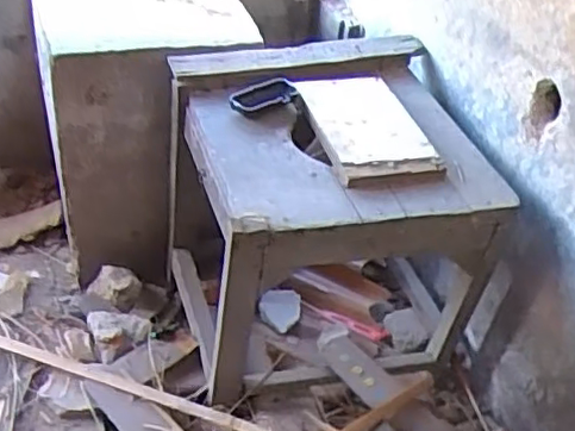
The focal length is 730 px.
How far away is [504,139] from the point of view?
1.10m

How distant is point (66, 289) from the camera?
4.484 feet

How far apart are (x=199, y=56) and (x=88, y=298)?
485mm

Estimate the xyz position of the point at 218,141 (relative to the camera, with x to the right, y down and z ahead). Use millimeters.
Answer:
(-101, -109, 1066)

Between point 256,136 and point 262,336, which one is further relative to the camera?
point 262,336

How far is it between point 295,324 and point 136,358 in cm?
31.7

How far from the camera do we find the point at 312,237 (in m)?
0.95

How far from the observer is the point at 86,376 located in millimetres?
1175

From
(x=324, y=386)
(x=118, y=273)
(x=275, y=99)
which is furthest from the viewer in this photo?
(x=118, y=273)

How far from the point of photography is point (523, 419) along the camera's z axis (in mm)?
1171

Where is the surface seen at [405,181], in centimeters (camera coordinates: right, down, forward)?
(16.5, -4.8, 103.0)

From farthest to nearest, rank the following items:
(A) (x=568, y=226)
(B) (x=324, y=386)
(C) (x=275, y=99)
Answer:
(B) (x=324, y=386), (C) (x=275, y=99), (A) (x=568, y=226)

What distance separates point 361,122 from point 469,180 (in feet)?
0.60

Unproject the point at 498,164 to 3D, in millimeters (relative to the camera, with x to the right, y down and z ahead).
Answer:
(317, -76, 1107)

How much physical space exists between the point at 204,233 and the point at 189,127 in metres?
0.26

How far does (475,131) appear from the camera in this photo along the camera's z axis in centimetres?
116.7

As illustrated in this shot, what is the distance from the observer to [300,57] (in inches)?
48.18

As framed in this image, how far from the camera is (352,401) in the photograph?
48.98 inches

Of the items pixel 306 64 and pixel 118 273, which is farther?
pixel 118 273

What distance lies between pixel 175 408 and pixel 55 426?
0.19 meters

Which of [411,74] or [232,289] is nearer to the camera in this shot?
[232,289]

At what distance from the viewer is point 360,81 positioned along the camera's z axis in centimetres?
118.7

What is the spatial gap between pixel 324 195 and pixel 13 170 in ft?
2.60
